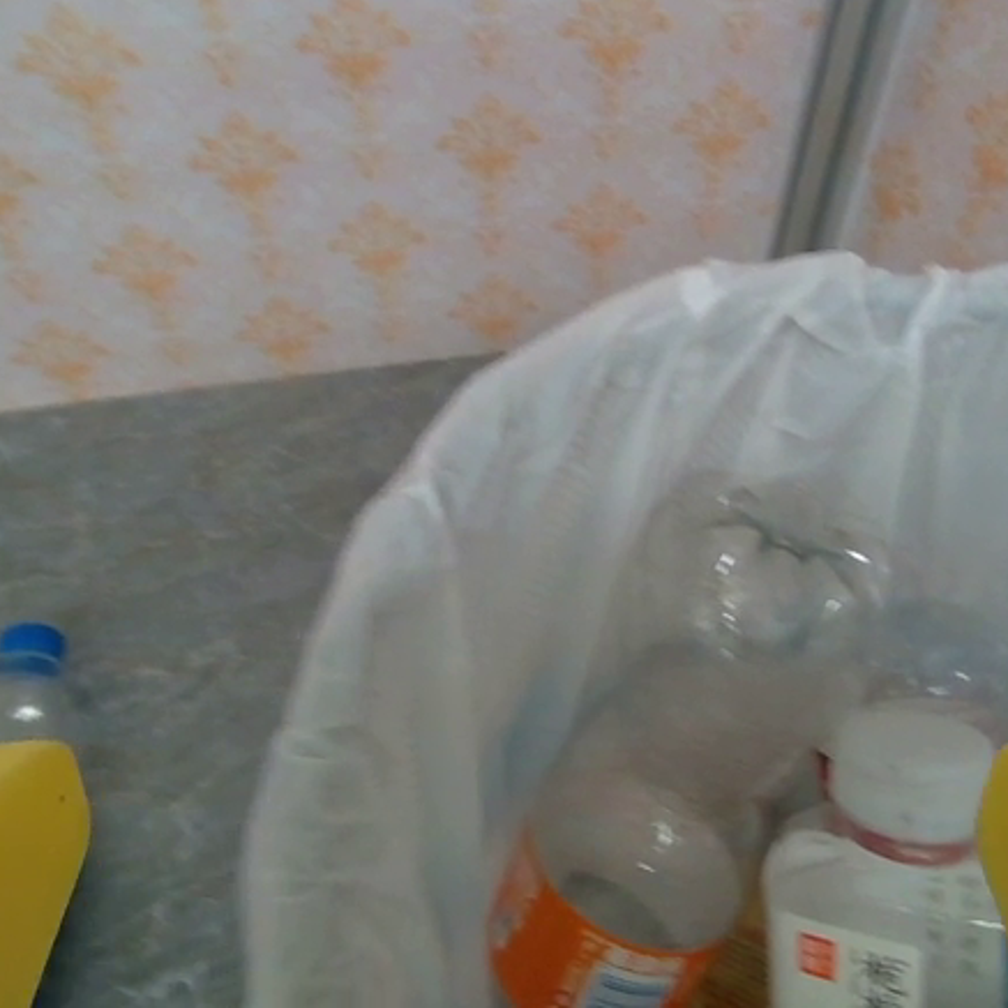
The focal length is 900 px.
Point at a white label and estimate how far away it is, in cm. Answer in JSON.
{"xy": [826, 967], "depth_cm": 23.0}
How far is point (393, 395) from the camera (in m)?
0.61
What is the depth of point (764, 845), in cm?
27.7
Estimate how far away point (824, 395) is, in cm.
24.1
